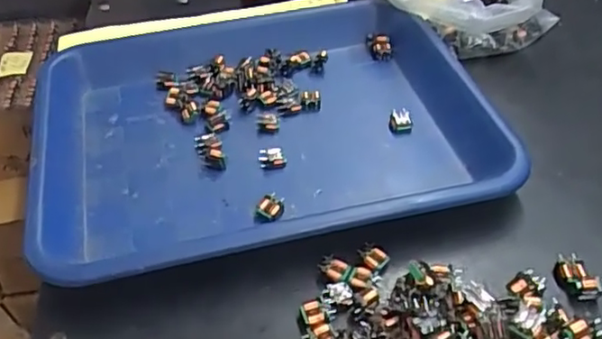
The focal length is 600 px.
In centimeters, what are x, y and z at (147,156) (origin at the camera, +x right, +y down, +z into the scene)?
(-12.0, -1.0, 46.3)

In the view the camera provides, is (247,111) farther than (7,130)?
No

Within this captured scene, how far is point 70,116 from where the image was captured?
1.596 ft

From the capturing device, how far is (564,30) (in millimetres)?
576

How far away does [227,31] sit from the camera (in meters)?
0.539

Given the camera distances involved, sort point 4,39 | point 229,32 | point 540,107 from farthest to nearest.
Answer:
point 4,39 → point 229,32 → point 540,107

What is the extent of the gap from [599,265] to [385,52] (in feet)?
0.827

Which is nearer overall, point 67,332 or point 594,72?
point 67,332

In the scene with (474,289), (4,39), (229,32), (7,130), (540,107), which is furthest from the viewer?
(4,39)

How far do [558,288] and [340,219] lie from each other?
0.459ft

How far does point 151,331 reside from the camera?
14.53 inches

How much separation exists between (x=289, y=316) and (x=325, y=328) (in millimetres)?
25

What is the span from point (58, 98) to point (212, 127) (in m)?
0.128

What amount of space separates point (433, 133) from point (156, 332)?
0.834ft

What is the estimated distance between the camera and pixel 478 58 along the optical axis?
556 mm

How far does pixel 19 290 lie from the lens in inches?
39.49

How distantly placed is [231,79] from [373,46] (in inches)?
5.38

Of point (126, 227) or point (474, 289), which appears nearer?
point (474, 289)

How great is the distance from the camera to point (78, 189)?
440mm

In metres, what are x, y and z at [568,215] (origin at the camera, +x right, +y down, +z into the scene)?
(0.183, 0.031, 0.430)

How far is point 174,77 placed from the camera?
520 millimetres

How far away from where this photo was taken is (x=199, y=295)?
0.387 metres

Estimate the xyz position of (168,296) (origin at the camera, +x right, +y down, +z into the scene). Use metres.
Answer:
(-0.085, 0.081, 0.387)
